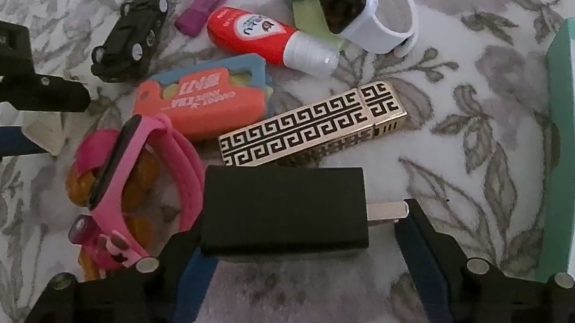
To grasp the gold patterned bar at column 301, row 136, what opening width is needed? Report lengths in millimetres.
23 mm
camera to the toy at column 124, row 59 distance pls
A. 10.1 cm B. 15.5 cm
B
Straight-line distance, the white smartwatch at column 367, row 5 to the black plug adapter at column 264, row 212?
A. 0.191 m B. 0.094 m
B
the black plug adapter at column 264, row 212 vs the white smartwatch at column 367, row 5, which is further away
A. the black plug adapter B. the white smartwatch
B
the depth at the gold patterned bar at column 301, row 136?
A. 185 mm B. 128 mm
B
